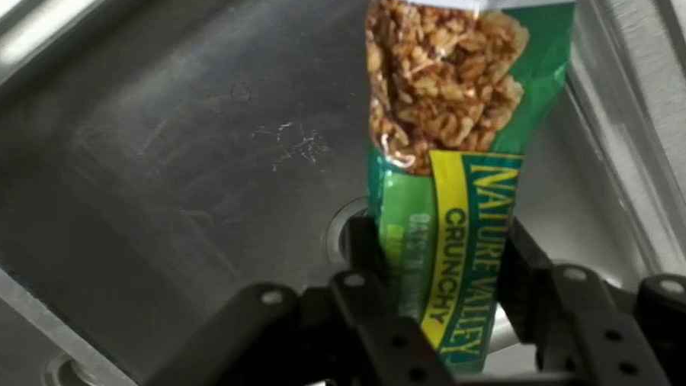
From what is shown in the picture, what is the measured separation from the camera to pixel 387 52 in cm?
12.8

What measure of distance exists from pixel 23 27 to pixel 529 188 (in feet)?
1.229

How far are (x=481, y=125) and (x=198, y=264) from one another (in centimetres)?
42.1

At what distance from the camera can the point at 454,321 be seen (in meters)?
0.154

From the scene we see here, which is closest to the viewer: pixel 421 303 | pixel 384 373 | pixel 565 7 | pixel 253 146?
pixel 384 373

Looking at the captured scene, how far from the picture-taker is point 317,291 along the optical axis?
0.430 feet

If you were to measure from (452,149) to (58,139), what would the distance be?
1.288 feet

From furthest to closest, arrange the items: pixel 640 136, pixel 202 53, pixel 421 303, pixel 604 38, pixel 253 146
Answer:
pixel 253 146 → pixel 202 53 → pixel 640 136 → pixel 604 38 → pixel 421 303

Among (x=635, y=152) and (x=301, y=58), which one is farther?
(x=301, y=58)

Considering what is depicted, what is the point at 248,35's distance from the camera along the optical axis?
40.0 cm

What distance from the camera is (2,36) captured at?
27.9 centimetres

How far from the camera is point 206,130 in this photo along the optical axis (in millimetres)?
442

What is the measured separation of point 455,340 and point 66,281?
13.30 inches

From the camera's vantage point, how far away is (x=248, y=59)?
410mm

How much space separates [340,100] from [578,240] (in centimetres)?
24.0

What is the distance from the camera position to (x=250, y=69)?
415 mm

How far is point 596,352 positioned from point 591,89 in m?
0.219

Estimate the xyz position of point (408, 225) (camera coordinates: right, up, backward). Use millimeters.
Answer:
(17, -8, -141)

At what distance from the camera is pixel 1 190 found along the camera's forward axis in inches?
15.03

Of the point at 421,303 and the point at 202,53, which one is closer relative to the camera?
the point at 421,303

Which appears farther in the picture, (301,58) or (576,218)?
(576,218)

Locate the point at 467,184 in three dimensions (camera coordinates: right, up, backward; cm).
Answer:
(3.0, 0.2, -13.6)

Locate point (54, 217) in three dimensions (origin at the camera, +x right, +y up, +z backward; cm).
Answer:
(-21.9, -1.9, -41.8)
